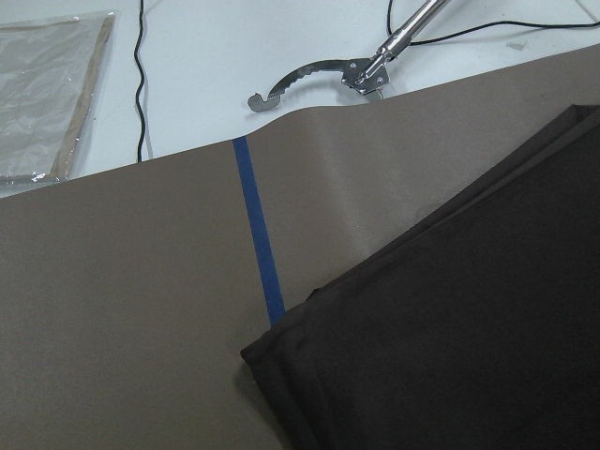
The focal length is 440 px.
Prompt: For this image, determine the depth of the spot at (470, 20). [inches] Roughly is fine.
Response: Roughly 20 inches.

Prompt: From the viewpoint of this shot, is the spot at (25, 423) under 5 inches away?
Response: No.

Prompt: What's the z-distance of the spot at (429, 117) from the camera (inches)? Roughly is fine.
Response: Roughly 12 inches.

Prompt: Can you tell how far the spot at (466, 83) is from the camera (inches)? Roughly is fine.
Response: Roughly 13 inches.

